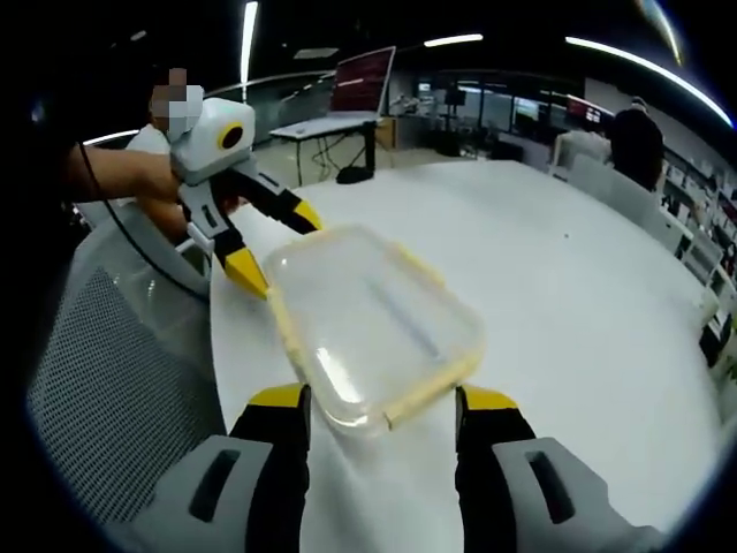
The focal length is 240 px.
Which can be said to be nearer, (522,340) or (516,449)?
(516,449)

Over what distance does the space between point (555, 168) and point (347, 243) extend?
7.558ft

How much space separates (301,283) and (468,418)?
157 millimetres

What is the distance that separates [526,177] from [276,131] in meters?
0.864

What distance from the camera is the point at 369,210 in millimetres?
430

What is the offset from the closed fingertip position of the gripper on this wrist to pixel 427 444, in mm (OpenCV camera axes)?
(25, 63, 16)

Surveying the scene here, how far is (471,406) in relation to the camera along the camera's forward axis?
82 millimetres

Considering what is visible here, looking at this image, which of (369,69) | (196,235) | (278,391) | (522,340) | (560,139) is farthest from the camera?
(560,139)

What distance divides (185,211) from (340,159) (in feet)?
10.953

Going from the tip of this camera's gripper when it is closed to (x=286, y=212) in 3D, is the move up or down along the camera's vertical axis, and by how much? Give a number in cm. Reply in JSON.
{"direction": "up", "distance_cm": 12.3}

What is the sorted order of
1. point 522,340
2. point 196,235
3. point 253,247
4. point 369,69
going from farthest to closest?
1. point 369,69
2. point 253,247
3. point 522,340
4. point 196,235

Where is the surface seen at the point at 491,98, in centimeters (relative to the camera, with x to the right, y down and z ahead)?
(212.1, -339.8, 326.2)

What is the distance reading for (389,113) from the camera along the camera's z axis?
446.6cm

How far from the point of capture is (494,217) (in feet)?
1.360

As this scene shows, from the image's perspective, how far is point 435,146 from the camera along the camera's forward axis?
14.273 ft

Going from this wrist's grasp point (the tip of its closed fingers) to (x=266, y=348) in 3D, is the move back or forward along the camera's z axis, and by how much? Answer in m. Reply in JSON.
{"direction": "forward", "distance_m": 0.083}

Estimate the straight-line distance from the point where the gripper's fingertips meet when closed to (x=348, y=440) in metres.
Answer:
0.072

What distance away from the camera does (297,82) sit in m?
3.719

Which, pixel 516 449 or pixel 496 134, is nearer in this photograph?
pixel 516 449

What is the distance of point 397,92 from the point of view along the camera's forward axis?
4.172 meters

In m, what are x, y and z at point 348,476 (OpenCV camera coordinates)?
(-0.020, 0.135, 0.127)

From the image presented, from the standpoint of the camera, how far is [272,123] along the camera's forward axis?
392.1cm

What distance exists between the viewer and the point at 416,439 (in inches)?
5.81

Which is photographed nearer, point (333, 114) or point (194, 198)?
point (194, 198)

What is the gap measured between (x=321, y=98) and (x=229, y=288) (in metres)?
5.523

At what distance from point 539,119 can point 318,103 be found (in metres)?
4.394

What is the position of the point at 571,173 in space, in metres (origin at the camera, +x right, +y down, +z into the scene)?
(0.831, -0.456, 0.723)
